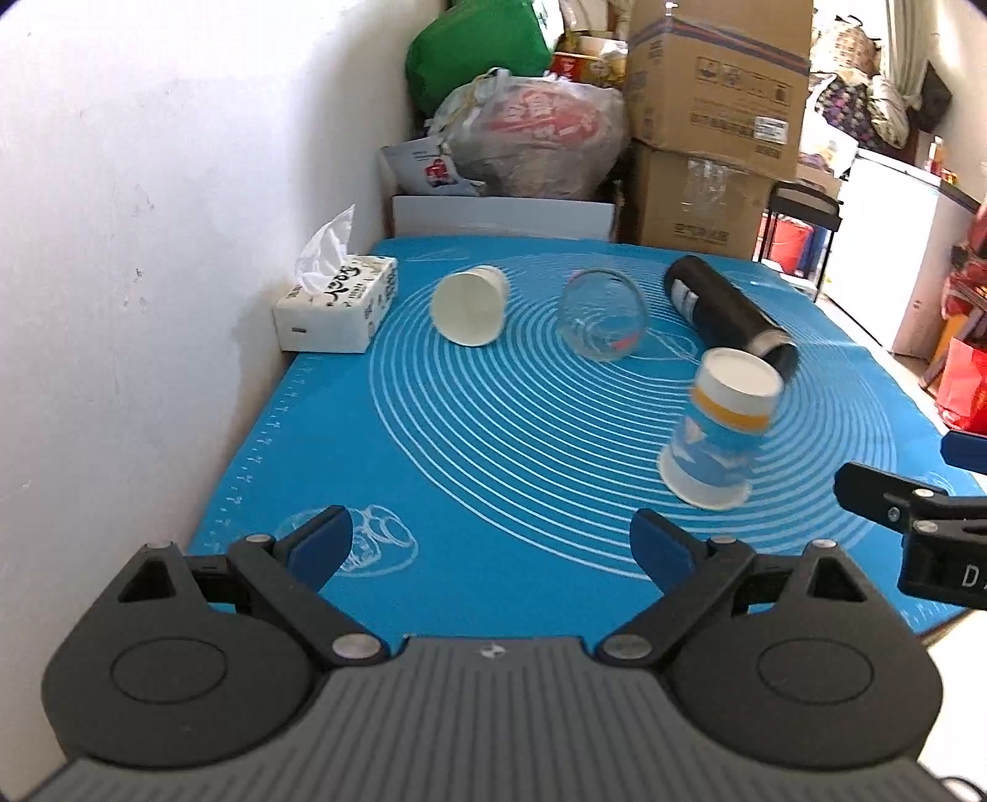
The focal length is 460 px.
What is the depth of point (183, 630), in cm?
5.4
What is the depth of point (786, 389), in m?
0.389
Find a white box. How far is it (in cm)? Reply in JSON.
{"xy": [419, 215], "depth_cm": 71.3}
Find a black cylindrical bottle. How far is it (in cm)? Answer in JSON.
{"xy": [717, 310], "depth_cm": 40.8}
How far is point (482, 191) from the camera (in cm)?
68.3
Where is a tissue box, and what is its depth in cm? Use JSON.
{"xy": [340, 318], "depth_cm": 38.7}
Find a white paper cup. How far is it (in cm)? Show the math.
Location: (467, 307)
Endpoints: (462, 345), (475, 267)
Size in pixels = sqrt((475 - 462)^2 + (345 - 267)^2) = 79 px
Actual size: about 7.2 cm
Depth = focal length * actual size / size in pixels = 460 * 7.2 / 79 = 41.9 cm
